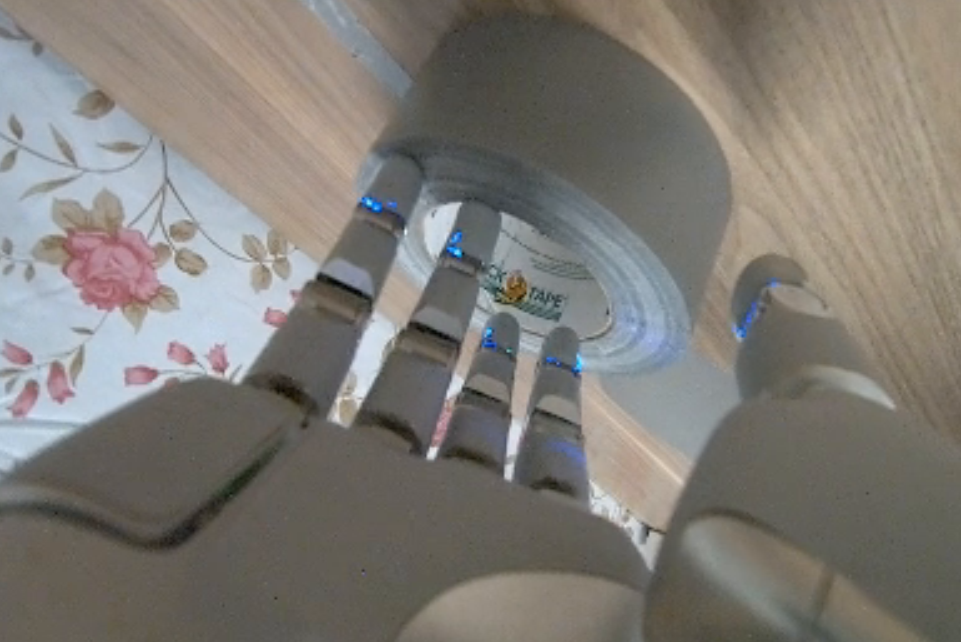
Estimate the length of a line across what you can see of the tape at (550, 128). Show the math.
Physical span ≈ 10.8 cm
Edges: (401, 109), (713, 265)
Span in the image = √((713 − 401)² + (265 − 109)²) = 349 px
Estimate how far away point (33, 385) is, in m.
0.369
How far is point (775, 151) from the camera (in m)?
0.171
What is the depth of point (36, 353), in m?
0.370
